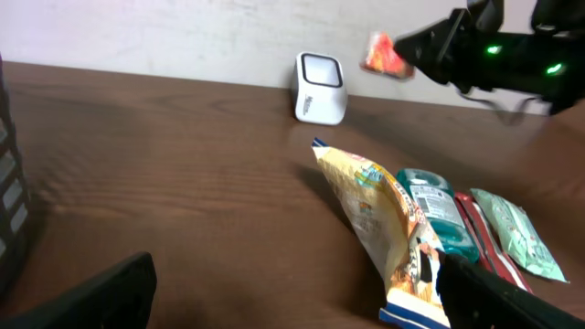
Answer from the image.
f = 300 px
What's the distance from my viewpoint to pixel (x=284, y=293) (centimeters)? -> About 25.8 cm.
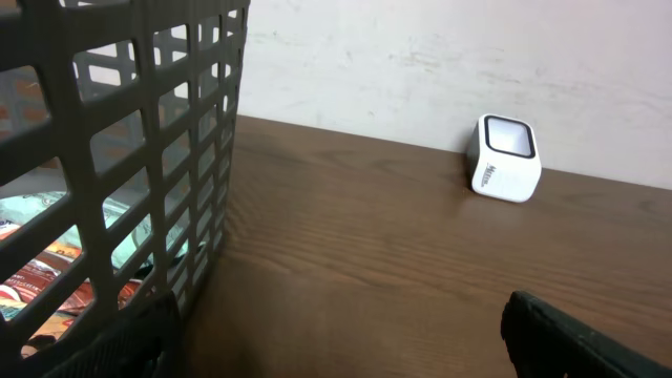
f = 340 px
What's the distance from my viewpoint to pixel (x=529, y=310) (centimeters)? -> About 8.1 cm.
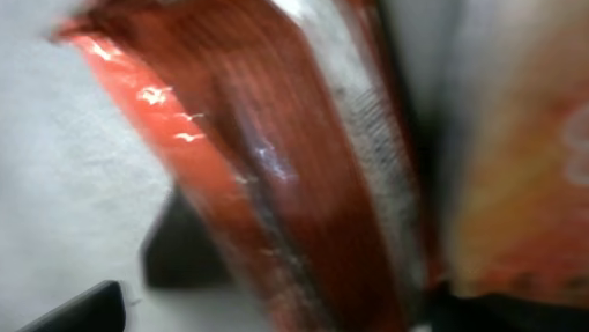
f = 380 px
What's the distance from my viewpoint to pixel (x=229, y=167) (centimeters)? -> About 6.6 cm.
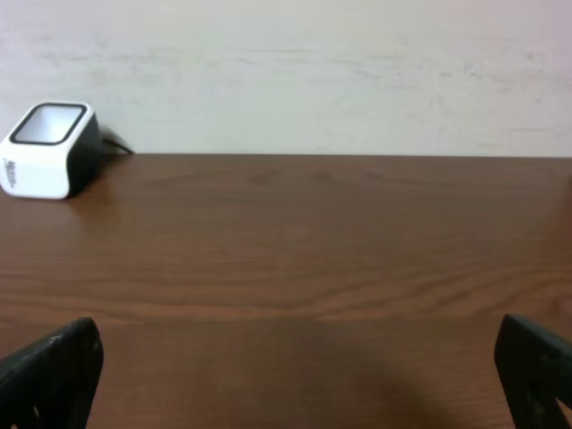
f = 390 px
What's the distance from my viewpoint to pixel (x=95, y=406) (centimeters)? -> About 25.1 cm.
